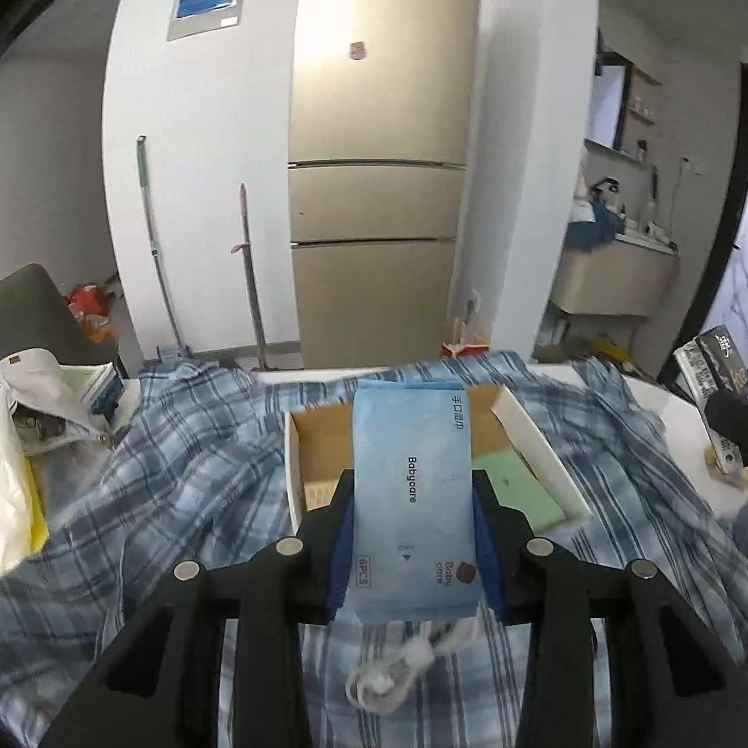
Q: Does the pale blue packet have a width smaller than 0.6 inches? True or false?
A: false
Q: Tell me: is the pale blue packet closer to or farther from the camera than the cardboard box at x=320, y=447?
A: closer
